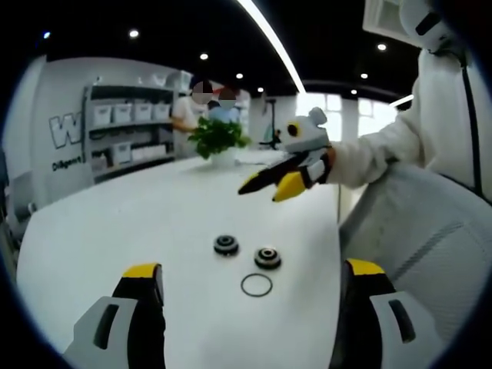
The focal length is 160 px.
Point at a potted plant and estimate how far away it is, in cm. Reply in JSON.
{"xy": [216, 137], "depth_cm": 84.2}
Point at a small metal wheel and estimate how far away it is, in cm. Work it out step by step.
Location: (267, 257)
Edges: (254, 258), (280, 258)
Apparent size = 280 - 254 = 26 px
True size ~ 4.0 cm
Distance = focal length * true size / apparent size = 160 * 4.0 / 26 = 24.6 cm
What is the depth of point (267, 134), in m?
2.220
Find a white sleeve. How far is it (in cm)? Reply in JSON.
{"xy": [361, 161], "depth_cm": 26.8}
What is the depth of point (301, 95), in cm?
461.8
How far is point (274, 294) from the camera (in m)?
0.188
